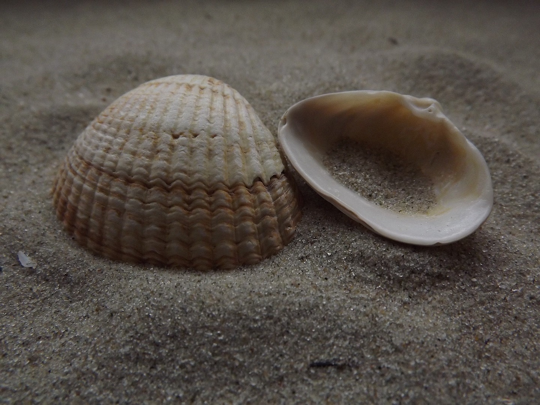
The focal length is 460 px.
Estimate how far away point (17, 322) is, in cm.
6.2
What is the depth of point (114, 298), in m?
0.063
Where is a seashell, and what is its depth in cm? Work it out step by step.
Location: (178, 178)
Edges: (59, 169), (294, 189)
Span in the image = √((294 − 59)² + (189 − 169)²) = 236 px
True span ≈ 3.3 cm
Distance from the camera = focal length × true span ÷ span in the image = 460 × 3.3 ÷ 236 = 6.4 cm
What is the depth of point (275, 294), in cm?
6.1
